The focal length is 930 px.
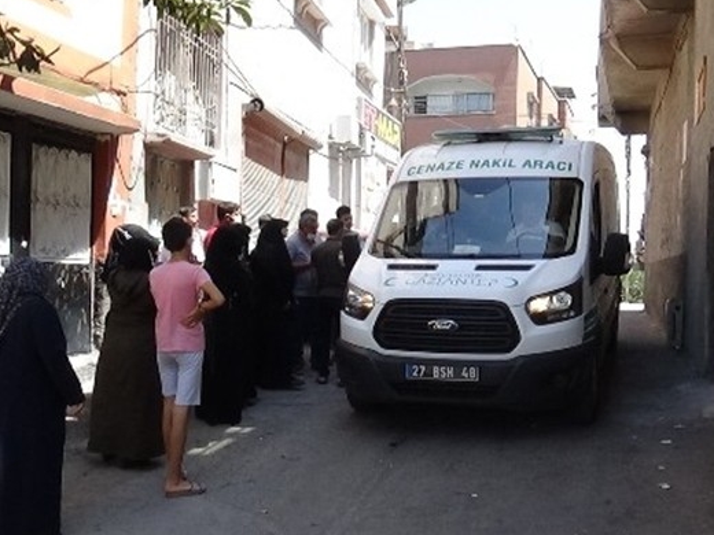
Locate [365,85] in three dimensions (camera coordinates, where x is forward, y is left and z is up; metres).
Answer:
(22.15, -0.22, 4.31)

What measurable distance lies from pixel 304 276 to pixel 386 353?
9.12 ft

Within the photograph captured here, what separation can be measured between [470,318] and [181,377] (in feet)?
6.90

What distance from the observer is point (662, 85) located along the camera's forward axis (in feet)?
52.4

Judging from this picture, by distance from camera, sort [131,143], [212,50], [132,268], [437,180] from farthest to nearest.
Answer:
1. [212,50]
2. [131,143]
3. [437,180]
4. [132,268]

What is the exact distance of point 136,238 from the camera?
6330mm

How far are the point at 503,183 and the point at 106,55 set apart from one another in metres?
4.37

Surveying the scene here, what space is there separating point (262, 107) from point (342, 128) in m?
5.43

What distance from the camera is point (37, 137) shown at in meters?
8.69

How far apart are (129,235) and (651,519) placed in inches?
152

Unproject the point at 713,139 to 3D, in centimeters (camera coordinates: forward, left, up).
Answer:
(868, -336, 121)

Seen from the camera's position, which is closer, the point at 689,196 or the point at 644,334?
the point at 689,196

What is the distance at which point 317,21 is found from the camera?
17.2 meters

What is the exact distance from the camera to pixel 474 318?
21.8ft

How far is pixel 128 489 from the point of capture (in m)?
5.99

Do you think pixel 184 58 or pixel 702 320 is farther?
pixel 184 58

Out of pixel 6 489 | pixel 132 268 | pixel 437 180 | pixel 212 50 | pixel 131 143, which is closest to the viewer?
pixel 6 489

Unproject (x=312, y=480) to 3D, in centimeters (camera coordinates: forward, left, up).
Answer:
(616, 29, -141)

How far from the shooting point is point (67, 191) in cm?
922

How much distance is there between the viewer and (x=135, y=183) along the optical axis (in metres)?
10.1

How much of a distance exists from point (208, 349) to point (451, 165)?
2548 millimetres

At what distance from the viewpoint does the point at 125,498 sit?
229 inches
